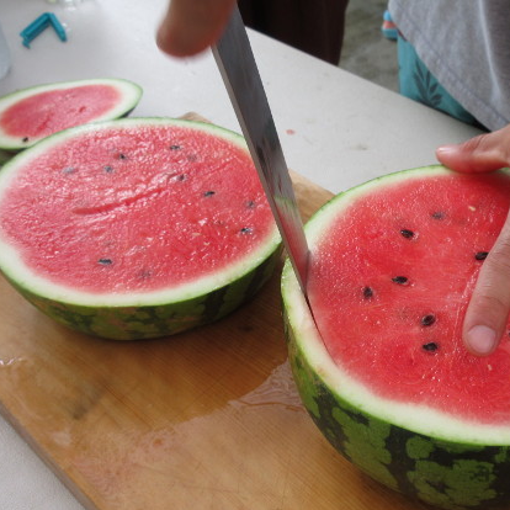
**Question:** Width across the blue plastic object, please. Report lengths in centimeters.
**Answer:** 4.3 centimetres

**Question:** Tell me which of the knife and the blue plastic object is more distant from the lens.
**Answer:** the blue plastic object

**Question:** From where this photo was taken, how far away is the watermelon half seen at x=423, y=359, in centimeters?
**Answer:** 51.8 centimetres

